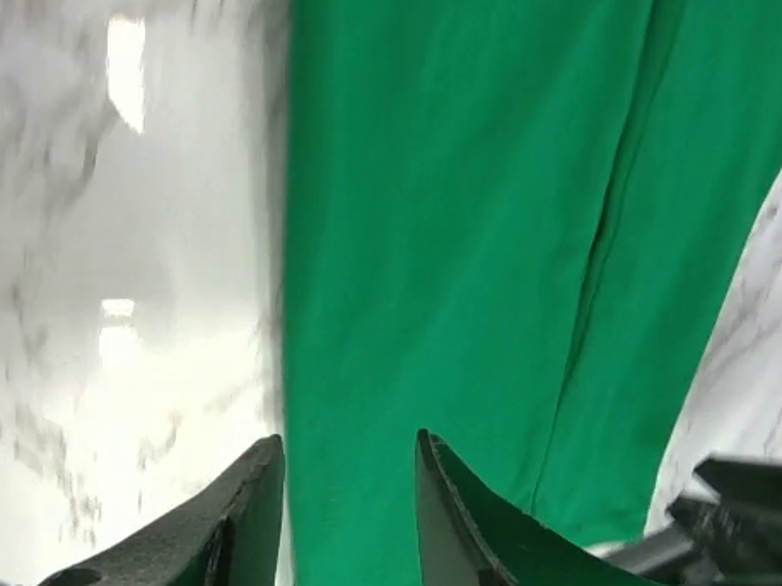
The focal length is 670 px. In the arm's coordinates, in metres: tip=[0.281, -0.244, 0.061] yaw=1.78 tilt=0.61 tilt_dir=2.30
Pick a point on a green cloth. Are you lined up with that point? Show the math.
Green cloth: pixel (531, 135)
Where the gripper would land if it went straight down: (249, 347)
Error right in the picture ~ 0.086 m
Error up in the picture ~ 0.047 m
Picture right, in the arm's axes = (cos(yaw), sin(yaw)) = (cos(1.78), sin(1.78)) = (-0.208, 0.978)
Picture up, in the arm's axes = (-sin(yaw), cos(yaw)) = (-0.978, -0.208)
Move = error right * picture right + error up * picture up = 0.086 * (-0.208, 0.978) + 0.047 * (-0.978, -0.208) = (-0.064, 0.074) m
New position = tip + move = (0.281, -0.244) + (-0.064, 0.074) = (0.217, -0.170) m
Length of the move = sqrt((-0.064)**2 + 0.074**2) = 0.098 m
Lined up (within 0.02 m)? 0.098 >= 0.02, so no
